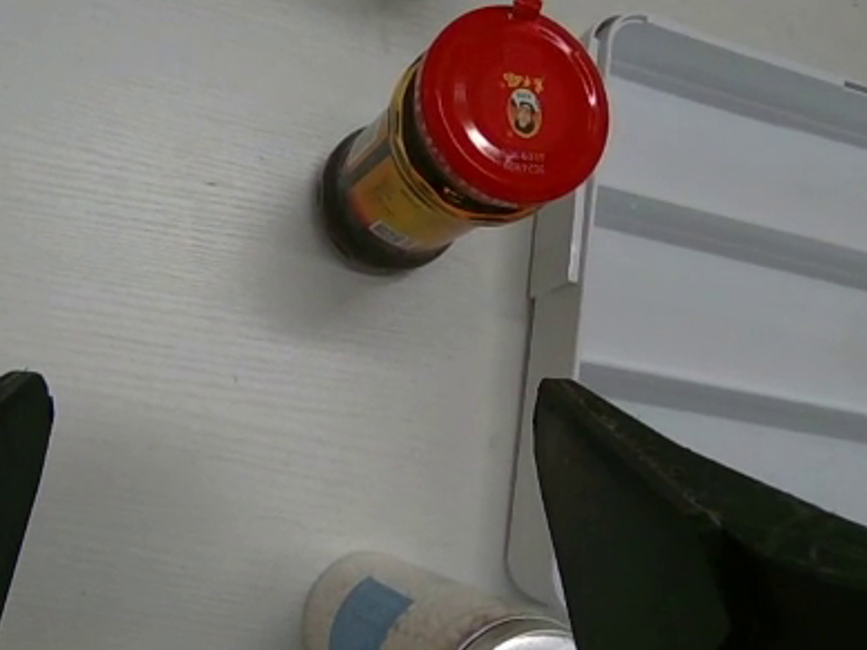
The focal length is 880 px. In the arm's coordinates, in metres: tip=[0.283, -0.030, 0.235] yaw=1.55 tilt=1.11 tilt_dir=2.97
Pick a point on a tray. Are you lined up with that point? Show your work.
Tray: pixel (787, 272)
Where the gripper would land if it went straight down: (147, 441)
Gap right in the image ≈ 0.321 m
Gap up in the image ≈ 0.090 m
Image right, in the arm's axes = (cos(yaw), sin(yaw)) = (cos(1.55), sin(1.55)) = (0.021, 1.000)
Image up, in the arm's axes = (-sin(yaw), cos(yaw)) = (-1.000, 0.021)
Move = gap right · image right + gap up · image up = 0.321 · (0.021, 1.000) + 0.090 · (-1.000, 0.021) = (-0.083, 0.323) m
Goal = tip + move = (0.283, -0.030) + (-0.083, 0.323) = (0.200, 0.293) m
Distance to move = √((-0.083)² + 0.323²) = 0.333 m
Lined up (within 0.02 m)? 0.333 ≥ 0.02, so no
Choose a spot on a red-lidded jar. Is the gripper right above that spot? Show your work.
Red-lidded jar: pixel (495, 123)
Where the gripper would land if it went straight down: (147, 441)
Gap right in the image ≈ 0.087 m
Gap up in the image ≈ 0.093 m
Image right, in the arm's axes = (cos(yaw), sin(yaw)) = (cos(1.55), sin(1.55)) = (0.021, 1.000)
Image up, in the arm's axes = (-sin(yaw), cos(yaw)) = (-1.000, 0.021)
Move = gap right · image right + gap up · image up = 0.087 · (0.021, 1.000) + 0.093 · (-1.000, 0.021) = (-0.091, 0.089) m
Goal = tip + move = (0.283, -0.030) + (-0.091, 0.089) = (0.192, 0.059) m
Distance to move = √((-0.091)² + 0.089²) = 0.127 m
Lined up (within 0.02 m)? 0.127 ≥ 0.02, so no
